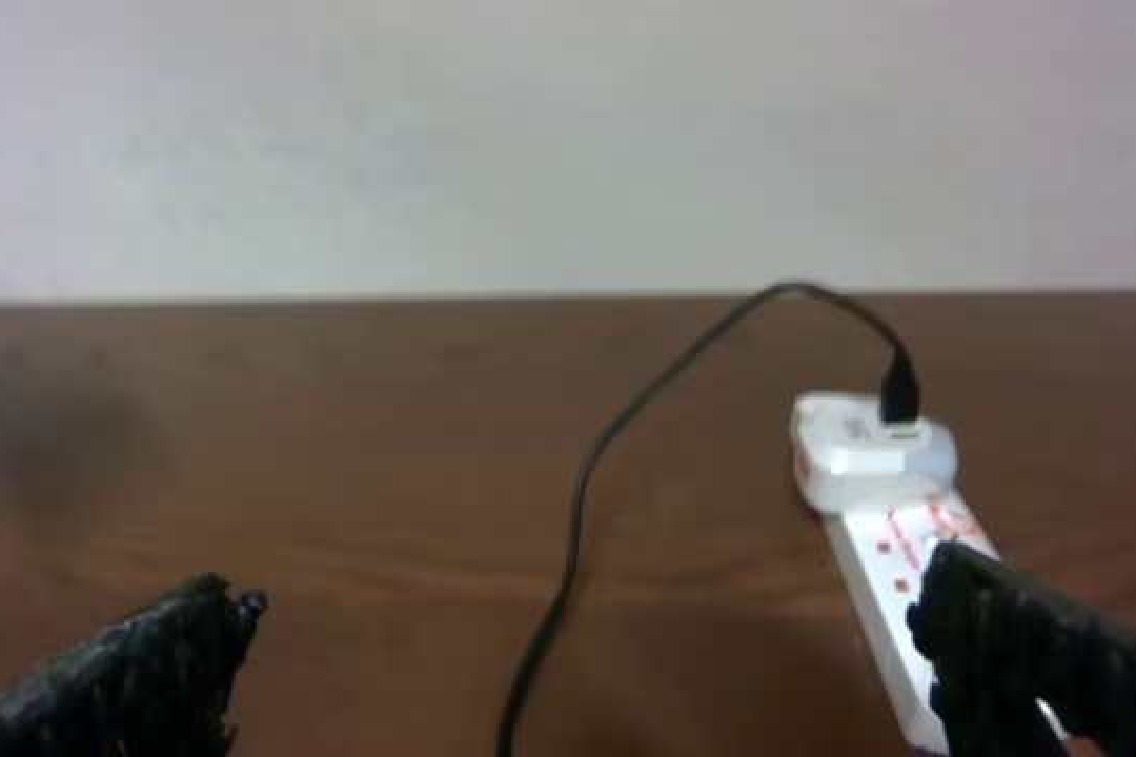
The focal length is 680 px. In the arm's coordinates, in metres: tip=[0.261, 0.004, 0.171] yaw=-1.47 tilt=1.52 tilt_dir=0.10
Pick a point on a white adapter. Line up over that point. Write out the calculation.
White adapter: pixel (878, 469)
Where the gripper would land: below the image
Offset right in the image ~ 0.145 m
Offset up in the image ~ 0.196 m
Image right, in the arm's axes = (cos(yaw), sin(yaw)) = (cos(-1.47), sin(-1.47)) = (0.101, -0.995)
Image up, in the arm's axes = (-sin(yaw), cos(yaw)) = (0.995, 0.101)
Move = offset right * image right + offset up * image up = 0.145 * (0.101, -0.995) + 0.196 * (0.995, 0.101) = (0.210, -0.124) m
Target = tip + move = (0.261, 0.004) + (0.210, -0.124) = (0.471, -0.120) m
Length of the move = sqrt(0.210**2 + (-0.124)**2) = 0.244 m
Already lined up (within 0.02 m)? 0.244 >= 0.02, so no
